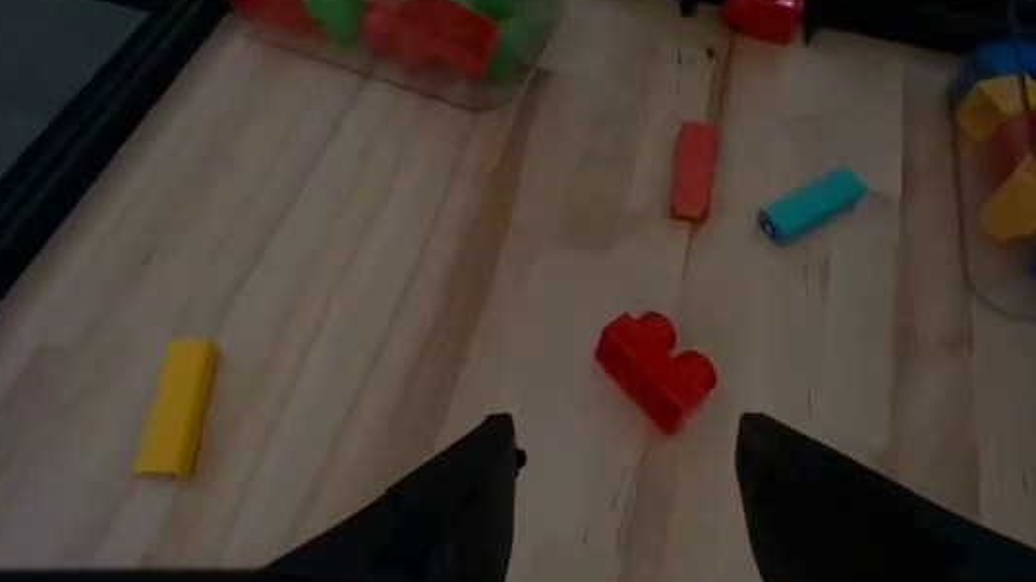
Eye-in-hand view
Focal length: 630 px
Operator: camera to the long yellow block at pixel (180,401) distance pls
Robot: 32.8 cm.
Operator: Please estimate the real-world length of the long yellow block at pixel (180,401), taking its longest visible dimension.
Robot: 7.5 cm.
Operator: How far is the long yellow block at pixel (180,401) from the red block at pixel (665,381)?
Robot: 25.6 cm.
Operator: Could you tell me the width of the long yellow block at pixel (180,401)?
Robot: 2.5 cm.
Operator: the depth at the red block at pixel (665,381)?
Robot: 32.8 cm.
